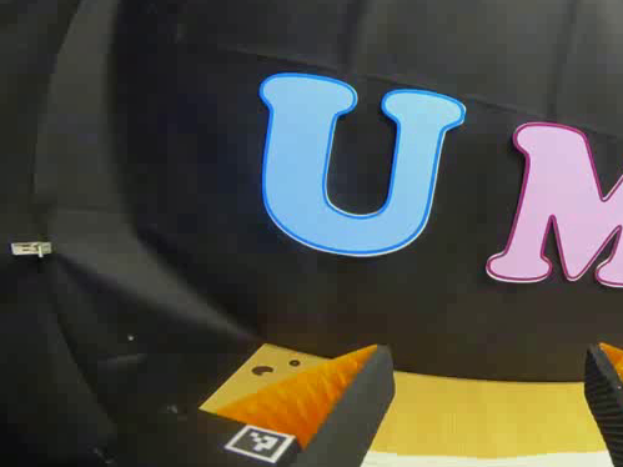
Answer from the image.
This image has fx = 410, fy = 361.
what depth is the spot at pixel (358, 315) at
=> Roughly 74.9 centimeters
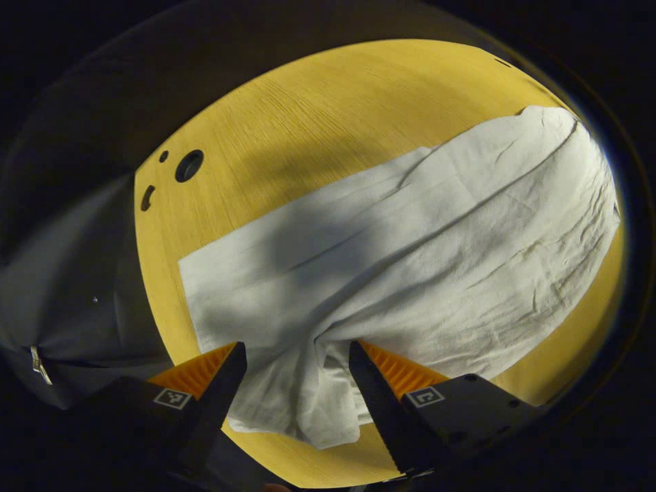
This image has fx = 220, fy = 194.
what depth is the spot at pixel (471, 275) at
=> Roughly 12.8 centimeters
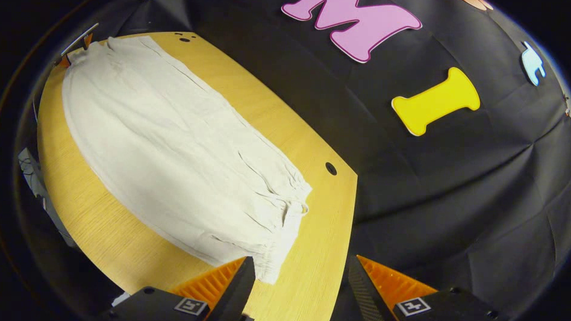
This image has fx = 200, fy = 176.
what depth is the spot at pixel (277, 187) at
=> Roughly 41.5 centimeters
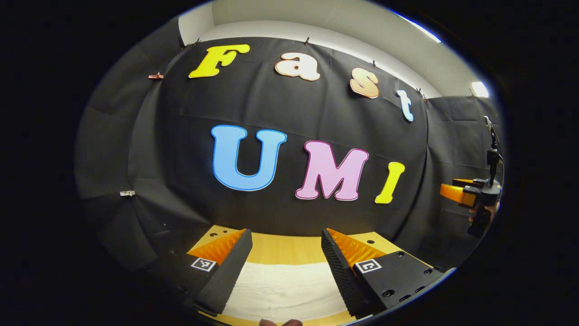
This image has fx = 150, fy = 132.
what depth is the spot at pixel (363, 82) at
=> Roughly 59.9 centimeters
